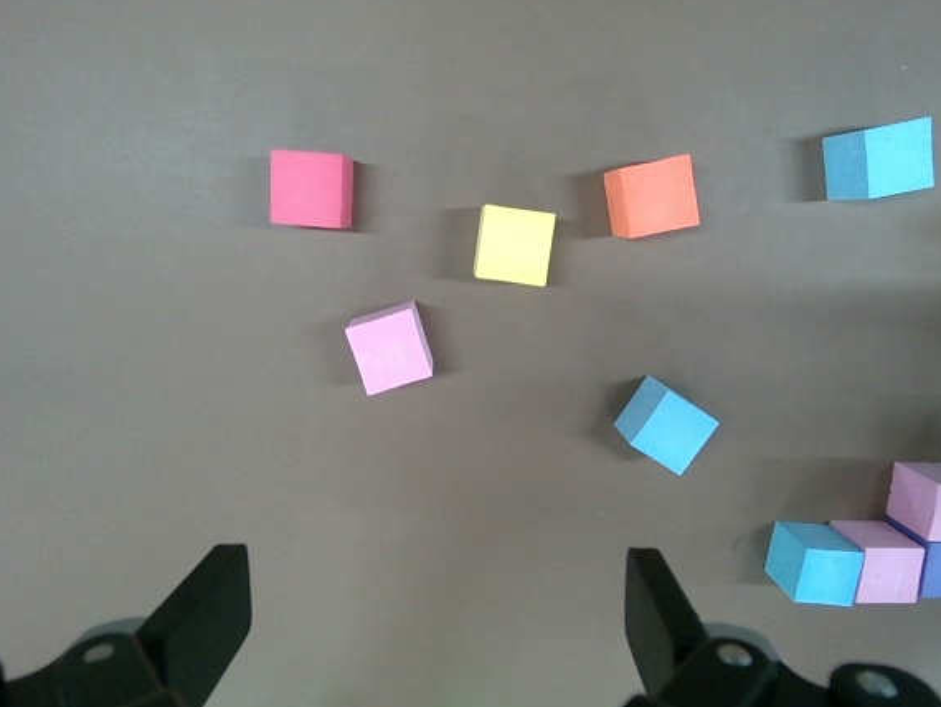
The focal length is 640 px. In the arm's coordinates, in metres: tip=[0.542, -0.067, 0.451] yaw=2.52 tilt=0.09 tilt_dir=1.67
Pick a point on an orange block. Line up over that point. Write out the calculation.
Orange block: at (649, 195)
Going straight down, the gripper lands at: (439, 334)
Gap right in the picture ~ 0.181 m
Gap up in the picture ~ 0.123 m
Picture right, in the arm's axes = (cos(yaw), sin(yaw)) = (cos(2.52), sin(2.52)) = (-0.813, 0.582)
Picture up, in the arm's axes = (-sin(yaw), cos(yaw)) = (-0.582, -0.813)
Move = gap right * picture right + gap up * picture up = 0.181 * (-0.813, 0.582) + 0.123 * (-0.582, -0.813) = (-0.219, 0.005) m
New position = tip + move = (0.542, -0.067) + (-0.219, 0.005) = (0.323, -0.062) m
Distance to move = sqrt((-0.219)**2 + 0.005**2) = 0.219 m
Lined up to begin with (within 0.02 m)? 0.219 >= 0.02, so no
